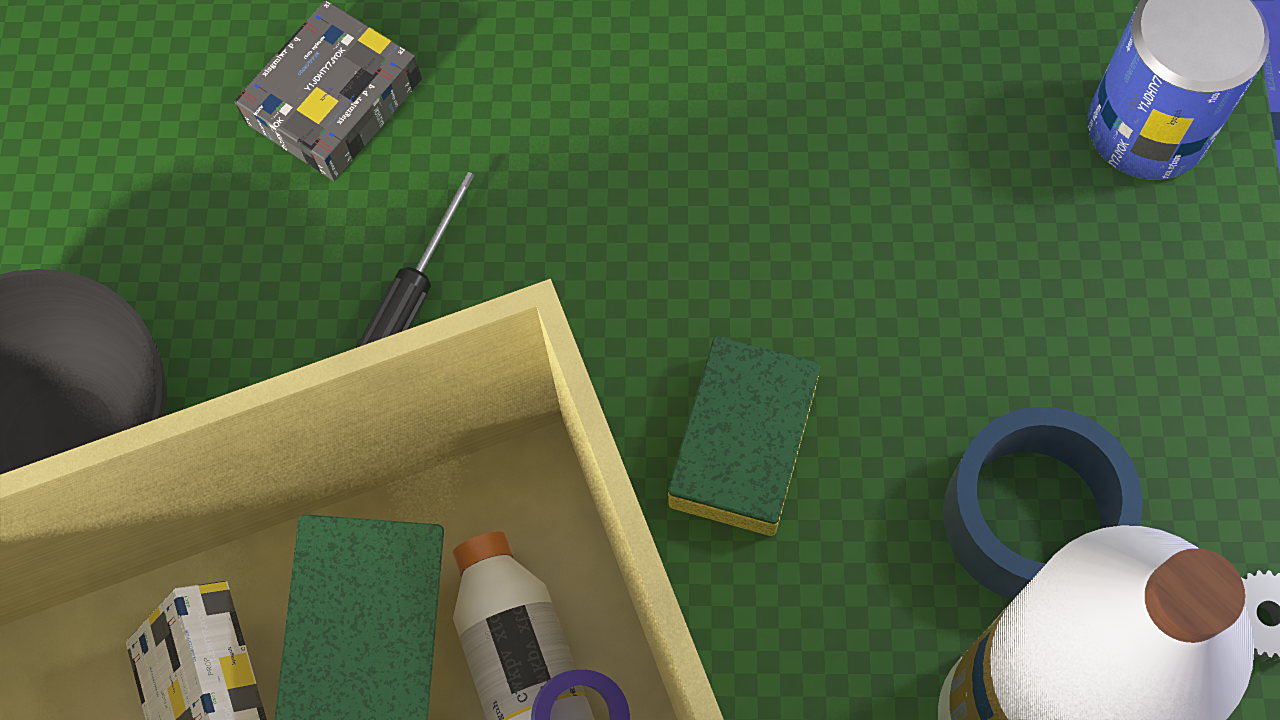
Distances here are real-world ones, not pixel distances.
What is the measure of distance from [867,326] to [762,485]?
0.421ft

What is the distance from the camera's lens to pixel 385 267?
93.3 centimetres

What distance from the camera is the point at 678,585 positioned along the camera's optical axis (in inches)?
33.83

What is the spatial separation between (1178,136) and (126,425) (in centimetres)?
62.2

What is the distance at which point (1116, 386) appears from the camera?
0.893 m

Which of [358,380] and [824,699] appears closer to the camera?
[358,380]

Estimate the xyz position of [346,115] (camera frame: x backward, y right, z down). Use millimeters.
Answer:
(-938, -176, -147)

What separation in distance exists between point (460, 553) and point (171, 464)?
16.1cm

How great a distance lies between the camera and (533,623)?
0.802m

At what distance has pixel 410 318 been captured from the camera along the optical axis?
90.4 centimetres

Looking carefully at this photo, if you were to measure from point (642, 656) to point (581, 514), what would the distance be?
8.6 cm

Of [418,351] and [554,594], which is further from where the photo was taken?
[554,594]

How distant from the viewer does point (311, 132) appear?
36.77 inches

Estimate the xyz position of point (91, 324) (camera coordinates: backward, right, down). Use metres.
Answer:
(-0.895, -0.314, -0.020)

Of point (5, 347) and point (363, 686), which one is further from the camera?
point (5, 347)

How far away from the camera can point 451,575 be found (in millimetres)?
862

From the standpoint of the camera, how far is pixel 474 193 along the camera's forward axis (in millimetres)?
949
